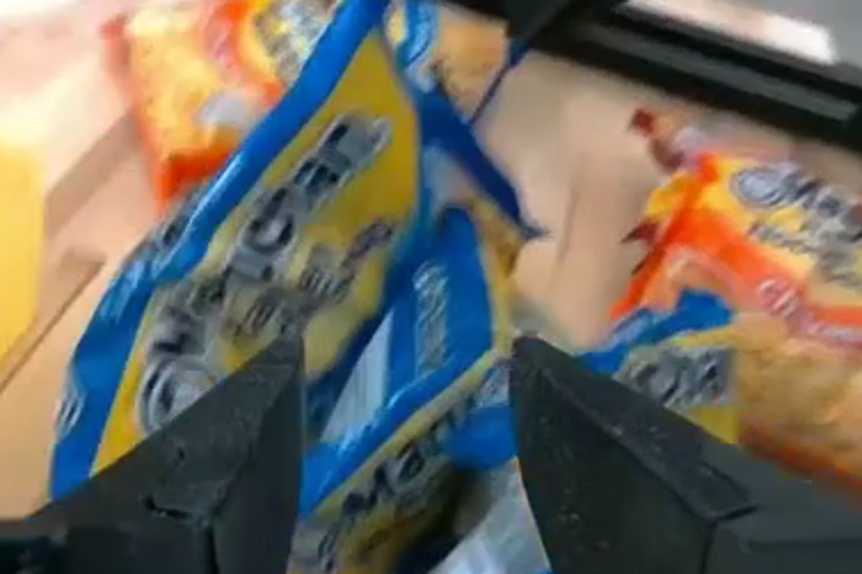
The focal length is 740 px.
Is the red-and-yellow noodle packet located at column 835, row 289 sitting left or right of the fingertips? Tell me briefly. My answer: right.
How far in the gripper's pointing direction does the red-and-yellow noodle packet located at column 835, row 289 lie beyond the fingertips? Tell me briefly. Still 16.4 cm.
How far must you still advance to be level with the blue-and-yellow Maruchan packet located at column 378, row 481? Tell me briefly. Roughly 3.7 cm ahead of the tips.
I'm trying to aim at the blue-and-yellow Maruchan packet located at column 378, row 481 — tell me the sideways and up/down shift. Tell me briefly. Approximately 0.2 cm left and 4.9 cm down.
